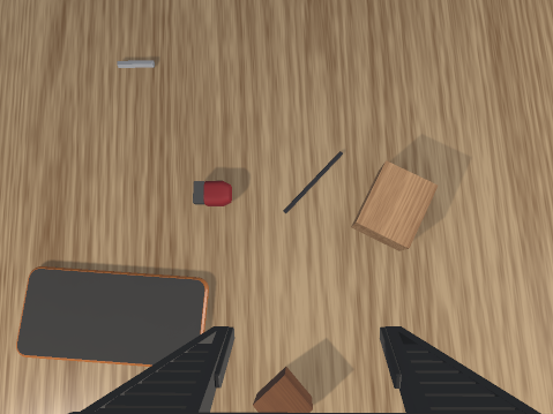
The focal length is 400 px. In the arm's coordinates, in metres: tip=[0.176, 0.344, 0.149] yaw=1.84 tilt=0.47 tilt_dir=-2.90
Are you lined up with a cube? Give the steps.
Cube: at (283, 396)
Spot straight below the gripper: (303, 297)
Offset right in the picture ≈ -0.015 m
Offset up in the picture ≈ -0.070 m
Picture right, in the arm's axes = (cos(yaw), sin(yaw)) = (cos(1.84), sin(1.84)) = (-0.266, 0.964)
Picture up, in the arm's axes = (-sin(yaw), cos(yaw)) = (-0.964, -0.266)
Move = offset right × picture right + offset up × picture up = -0.015 × (-0.266, 0.964) + (-0.070) × (-0.964, -0.266) = (0.071, 0.004) m
New position = tip + move = (0.176, 0.344) + (0.071, 0.004) = (0.247, 0.348) m
Distance to move = √(0.071² + 0.004²) = 0.071 m
Lined up (within 0.02 m)? 0.071 ≥ 0.02, so no
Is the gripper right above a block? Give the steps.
Block: at (395, 207)
Spot straight below the gripper: (303, 297)
Offset right in the picture ≈ 0.074 m
Offset up in the picture ≈ 0.071 m
Picture right, in the arm's axes = (cos(yaw), sin(yaw)) = (cos(1.84), sin(1.84)) = (-0.266, 0.964)
Picture up, in the arm's axes = (-sin(yaw), cos(yaw)) = (-0.964, -0.266)
Move = offset right × picture right + offset up × picture up = 0.074 × (-0.266, 0.964) + 0.071 × (-0.964, -0.266) = (-0.088, 0.052) m
New position = tip + move = (0.176, 0.344) + (-0.088, 0.052) = (0.088, 0.396) m
Distance to move = √((-0.088)² + 0.052²) = 0.102 m
Lined up (within 0.02 m)? 0.102 ≥ 0.02, so no
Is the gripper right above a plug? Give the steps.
Plug: at (211, 193)
Spot straight below the gripper: (303, 297)
Offset right in the picture ≈ -0.075 m
Offset up in the picture ≈ 0.086 m
Picture right, in the arm's axes = (cos(yaw), sin(yaw)) = (cos(1.84), sin(1.84)) = (-0.266, 0.964)
Picture up, in the arm's axes = (-sin(yaw), cos(yaw)) = (-0.964, -0.266)
Move = offset right × picture right + offset up × picture up = -0.075 × (-0.266, 0.964) + 0.086 × (-0.964, -0.266) = (-0.063, -0.095) m
New position = tip + move = (0.176, 0.344) + (-0.063, -0.095) = (0.113, 0.249) m
Distance to move = √((-0.063)² + (-0.095)²) = 0.114 m
Lined up (within 0.02 m)? 0.114 ≥ 0.02, so no
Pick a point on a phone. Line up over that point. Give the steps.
Phone: at (110, 315)
Spot straight below the gripper: (303, 297)
Offset right in the picture ≈ -0.158 m
Offset up in the picture ≈ -0.012 m
Picture right, in the arm's axes = (cos(yaw), sin(yaw)) = (cos(1.84), sin(1.84)) = (-0.266, 0.964)
Picture up, in the arm's axes = (-sin(yaw), cos(yaw)) = (-0.964, -0.266)
Move = offset right × picture right + offset up × picture up = -0.158 × (-0.266, 0.964) + (-0.012) × (-0.964, -0.266) = (0.054, -0.149) m
New position = tip + move = (0.176, 0.344) + (0.054, -0.149) = (0.230, 0.195) m
Distance to move = √(0.054² + (-0.149)²) = 0.158 m
Already lined up (within 0.02 m)? 0.158 ≥ 0.02, so no
